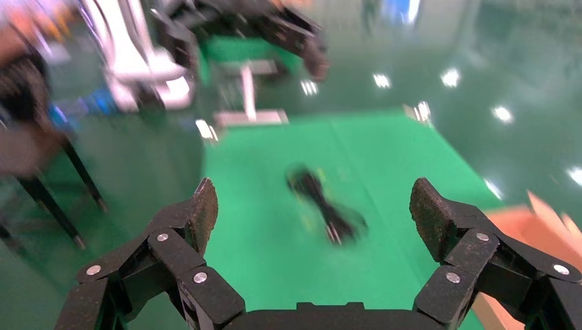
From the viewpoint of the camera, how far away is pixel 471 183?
61.4 centimetres

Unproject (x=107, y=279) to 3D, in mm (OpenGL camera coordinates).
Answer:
(-52, -31, -82)

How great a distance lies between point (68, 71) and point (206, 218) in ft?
9.627

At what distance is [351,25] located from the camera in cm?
276.5

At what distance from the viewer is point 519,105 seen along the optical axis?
6.439 feet

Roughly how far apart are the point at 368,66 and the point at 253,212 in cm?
205.5

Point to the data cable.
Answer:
[322,203]

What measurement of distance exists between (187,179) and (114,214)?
35.4cm

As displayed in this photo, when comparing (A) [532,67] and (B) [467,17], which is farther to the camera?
(B) [467,17]

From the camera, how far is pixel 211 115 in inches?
76.78

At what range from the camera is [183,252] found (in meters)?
0.091

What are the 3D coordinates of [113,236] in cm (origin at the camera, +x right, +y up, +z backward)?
(-74.8, -28.3, -123.9)

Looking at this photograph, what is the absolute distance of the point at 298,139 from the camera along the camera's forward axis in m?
0.709

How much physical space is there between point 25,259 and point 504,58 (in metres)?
3.157

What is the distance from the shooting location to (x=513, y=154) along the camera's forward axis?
1.614 m

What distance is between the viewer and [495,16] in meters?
2.830

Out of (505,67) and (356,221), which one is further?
(505,67)

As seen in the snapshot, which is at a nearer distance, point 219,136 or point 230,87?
point 219,136
